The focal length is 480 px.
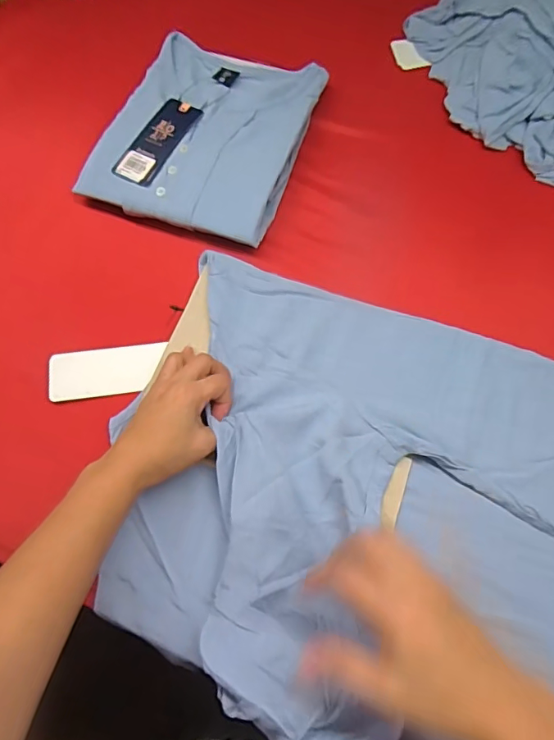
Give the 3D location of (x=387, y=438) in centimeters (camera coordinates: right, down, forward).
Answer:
(9.7, 6.0, 42.1)

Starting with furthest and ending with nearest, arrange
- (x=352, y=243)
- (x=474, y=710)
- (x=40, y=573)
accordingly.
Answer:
1. (x=352, y=243)
2. (x=40, y=573)
3. (x=474, y=710)

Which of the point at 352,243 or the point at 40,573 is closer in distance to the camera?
the point at 40,573

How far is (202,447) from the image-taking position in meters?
0.399

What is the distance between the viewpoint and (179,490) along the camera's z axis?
1.372ft

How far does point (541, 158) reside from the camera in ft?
1.756

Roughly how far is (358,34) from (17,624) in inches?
29.66

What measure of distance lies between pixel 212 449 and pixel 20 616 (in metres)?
0.174

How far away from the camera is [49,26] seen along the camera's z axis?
671 mm

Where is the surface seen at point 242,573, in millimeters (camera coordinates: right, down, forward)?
(-27, 160, 375)

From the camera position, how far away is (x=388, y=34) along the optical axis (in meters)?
0.636

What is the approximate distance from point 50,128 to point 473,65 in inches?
20.37

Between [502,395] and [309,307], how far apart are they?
19.9 cm

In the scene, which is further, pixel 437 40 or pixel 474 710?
pixel 437 40

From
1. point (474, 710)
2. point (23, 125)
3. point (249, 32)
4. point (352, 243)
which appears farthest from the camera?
point (249, 32)

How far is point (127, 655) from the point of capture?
1.621ft

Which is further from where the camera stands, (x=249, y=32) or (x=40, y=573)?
(x=249, y=32)

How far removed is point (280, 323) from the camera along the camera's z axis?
1.535ft

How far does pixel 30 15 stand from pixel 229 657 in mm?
850

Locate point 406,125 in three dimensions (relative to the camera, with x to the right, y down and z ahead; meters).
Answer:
(0.157, -0.295, 0.576)

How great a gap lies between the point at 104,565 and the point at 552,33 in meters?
0.719

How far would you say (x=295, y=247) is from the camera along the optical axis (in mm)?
504

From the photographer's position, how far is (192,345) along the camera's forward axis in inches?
18.59
